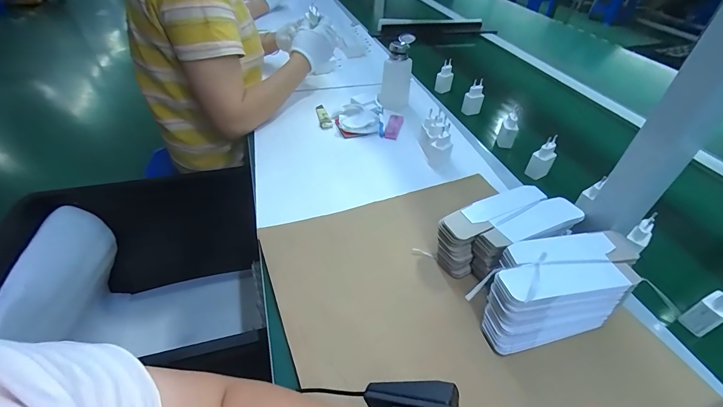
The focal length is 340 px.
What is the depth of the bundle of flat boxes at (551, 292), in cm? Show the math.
Opposite edges: (481, 324), (640, 277)
True size: about 18.9 cm
Size in the image = sqrt((640 - 481)^2 + (324 - 277)^2) = 166 px
Distance = focal length * true size / size in the image = 340 * 18.9 / 166 = 38.7 cm
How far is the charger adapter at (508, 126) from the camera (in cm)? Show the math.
Opposite edges: (515, 108), (501, 148)
True size: about 8.5 cm
Size in the image = sqrt((515 - 501)^2 + (148 - 108)^2) = 42 px
Distance = focal length * true size / size in the image = 340 * 8.5 / 42 = 68.8 cm
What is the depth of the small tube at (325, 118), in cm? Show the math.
Opposite edges: (320, 104), (327, 129)
True size: about 5.7 cm
Size in the image = sqrt((327 - 320)^2 + (129 - 104)^2) = 26 px
Distance = focal length * true size / size in the image = 340 * 5.7 / 26 = 74.5 cm
